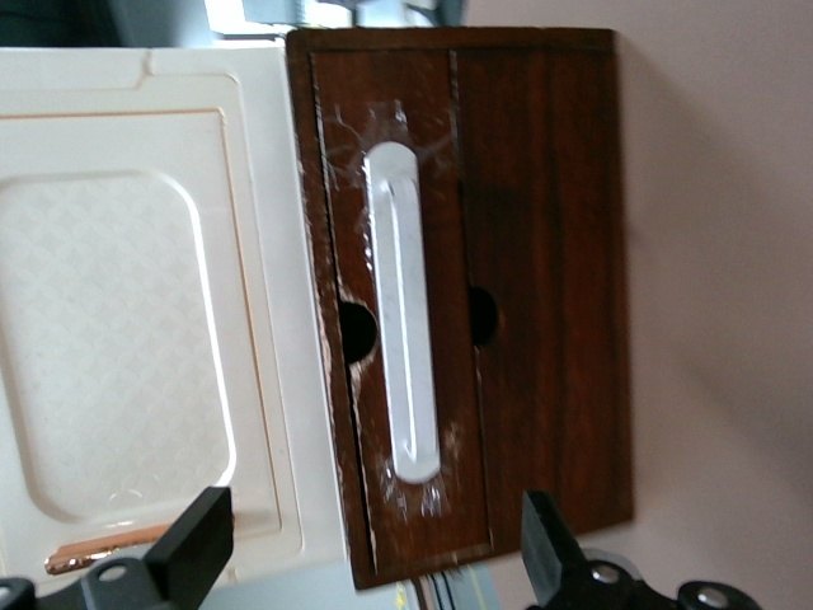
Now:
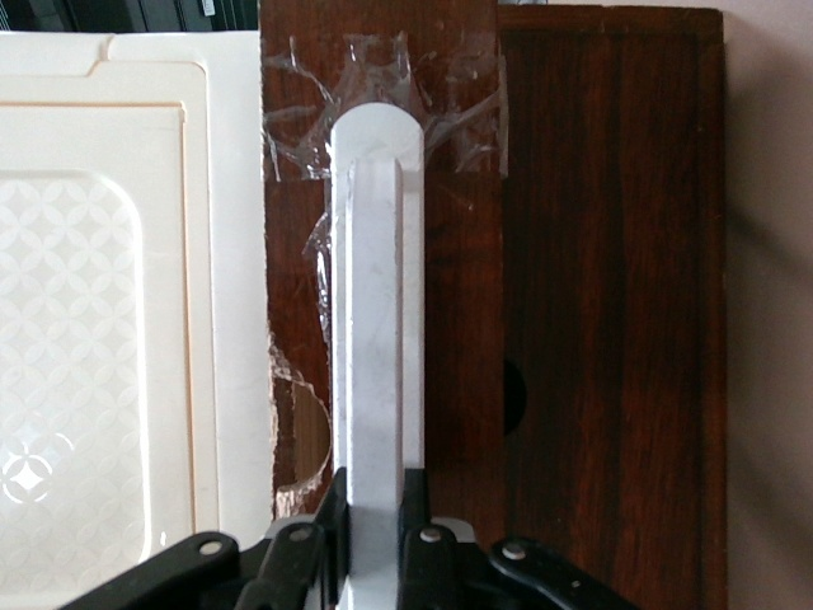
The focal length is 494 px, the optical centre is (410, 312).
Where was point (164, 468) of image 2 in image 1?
[238, 398]
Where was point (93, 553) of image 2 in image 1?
[189, 469]
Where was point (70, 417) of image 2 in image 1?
[156, 369]
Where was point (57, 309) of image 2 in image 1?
[134, 285]
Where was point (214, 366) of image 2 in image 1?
[269, 317]
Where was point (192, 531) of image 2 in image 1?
[266, 442]
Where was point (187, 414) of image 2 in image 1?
[252, 356]
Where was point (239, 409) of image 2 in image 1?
[293, 348]
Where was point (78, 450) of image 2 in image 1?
[166, 394]
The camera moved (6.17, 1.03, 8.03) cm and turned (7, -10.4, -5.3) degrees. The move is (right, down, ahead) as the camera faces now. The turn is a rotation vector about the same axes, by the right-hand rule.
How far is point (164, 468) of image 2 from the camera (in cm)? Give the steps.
In image 1: (238, 398)
Lens distortion: small
Corrected for the turn = (238, 398) rotated by (-7, 10.4, 5.3) degrees = (321, 444)
Parallax in x = 321 - 164 = 157 px
Pixels from centre = 321 - 410 = -89 px
Depth = (focal length · move right - pixels from centre · move ahead) / parallax = (494 · 6.17 - (-89) · 8.03) / 157 = (3047.98 - (-714.67)) / 157 = 3762.65 / 157 = 24.0 cm
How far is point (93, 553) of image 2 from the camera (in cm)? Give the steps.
In image 1: (189, 469)
Lens distortion: small
Corrected for the turn = (189, 469) rotated by (-7, 10.4, 5.3) degrees = (267, 509)
Parallax in x = 267 - 93 = 174 px
Pixels from centre = 267 - 410 = -143 px
Depth = (focal length · move right - pixels from centre · move ahead) / parallax = (494 · 6.17 - (-143) · 8.03) / 174 = (3047.98 - (-1148.29)) / 174 = 4196.27 / 174 = 24.1 cm
